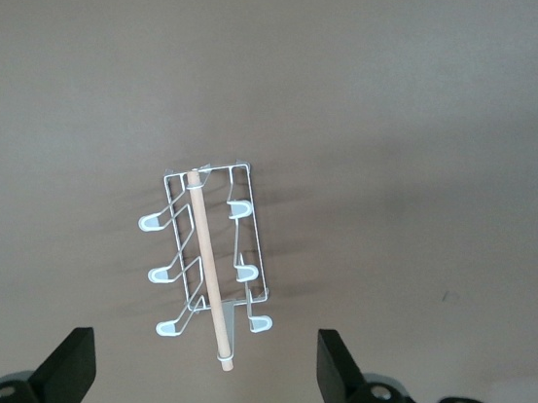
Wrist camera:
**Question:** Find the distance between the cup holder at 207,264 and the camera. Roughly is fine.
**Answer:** About 44 cm.

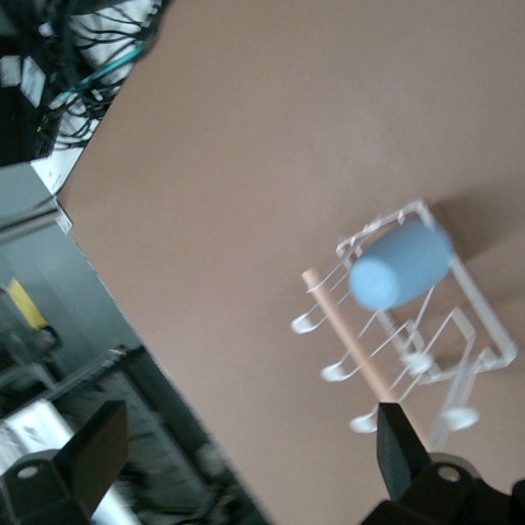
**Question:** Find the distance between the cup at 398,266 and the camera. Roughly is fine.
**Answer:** About 39 cm.

